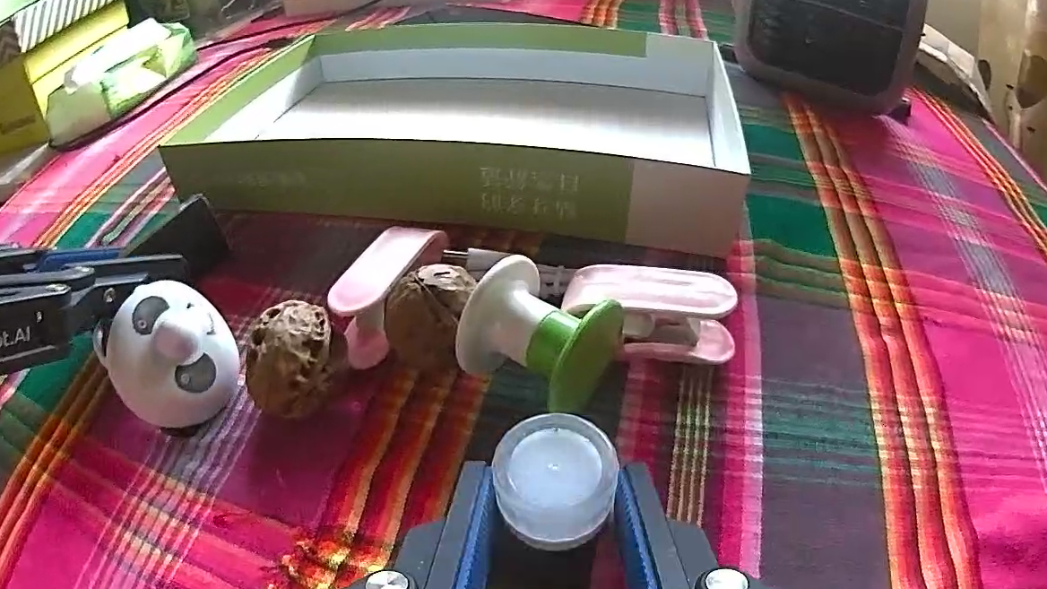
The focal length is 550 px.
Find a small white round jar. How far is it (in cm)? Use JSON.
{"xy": [554, 480], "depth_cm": 11.5}
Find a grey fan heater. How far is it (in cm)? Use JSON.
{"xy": [836, 0], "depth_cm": 24.2}
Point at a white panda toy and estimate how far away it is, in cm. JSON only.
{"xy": [173, 354], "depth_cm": 12.6}
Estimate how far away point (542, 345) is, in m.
0.13
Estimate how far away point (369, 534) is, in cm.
12.1
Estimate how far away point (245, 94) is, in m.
0.23
